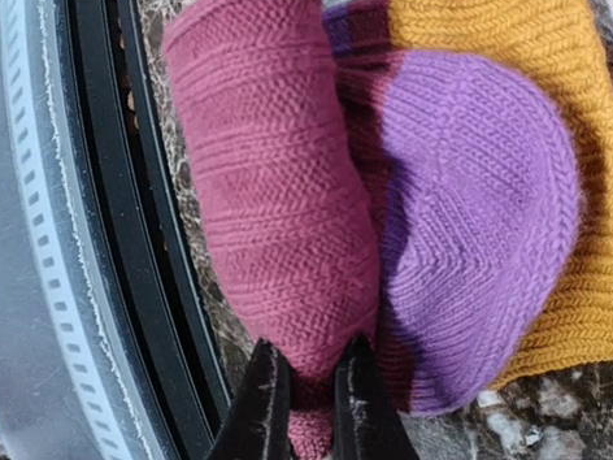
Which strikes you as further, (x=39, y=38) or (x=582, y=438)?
(x=39, y=38)

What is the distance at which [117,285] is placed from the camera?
164mm

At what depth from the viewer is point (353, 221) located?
7.3 cm

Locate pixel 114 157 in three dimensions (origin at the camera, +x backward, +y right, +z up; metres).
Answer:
(-0.148, -0.069, 0.025)

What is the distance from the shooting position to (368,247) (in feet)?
0.246

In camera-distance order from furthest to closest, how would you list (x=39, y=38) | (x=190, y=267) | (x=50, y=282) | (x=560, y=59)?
(x=50, y=282)
(x=39, y=38)
(x=190, y=267)
(x=560, y=59)

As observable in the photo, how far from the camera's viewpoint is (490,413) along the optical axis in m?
0.089

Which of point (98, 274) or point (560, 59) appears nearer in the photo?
point (560, 59)

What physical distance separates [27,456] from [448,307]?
0.465 metres

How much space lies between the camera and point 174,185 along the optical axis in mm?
132

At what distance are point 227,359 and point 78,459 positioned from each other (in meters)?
0.198

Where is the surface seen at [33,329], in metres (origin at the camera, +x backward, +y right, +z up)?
(-0.229, -0.163, -0.062)

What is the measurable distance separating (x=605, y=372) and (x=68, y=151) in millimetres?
192

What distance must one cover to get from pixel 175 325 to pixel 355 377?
9.7 cm

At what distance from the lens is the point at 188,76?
0.069 meters

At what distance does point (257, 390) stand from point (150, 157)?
0.320 feet

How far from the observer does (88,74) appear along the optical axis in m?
0.150

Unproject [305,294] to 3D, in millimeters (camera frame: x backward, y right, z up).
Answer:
(-71, 0, -10)

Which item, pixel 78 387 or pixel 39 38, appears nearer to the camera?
pixel 39 38

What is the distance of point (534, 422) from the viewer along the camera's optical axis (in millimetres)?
84

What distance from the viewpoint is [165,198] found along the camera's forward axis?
0.443 ft

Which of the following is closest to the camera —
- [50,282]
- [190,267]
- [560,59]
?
[560,59]
